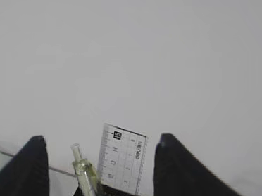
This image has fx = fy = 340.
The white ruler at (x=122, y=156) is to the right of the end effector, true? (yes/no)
Yes.
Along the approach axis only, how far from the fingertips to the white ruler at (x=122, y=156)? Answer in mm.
77
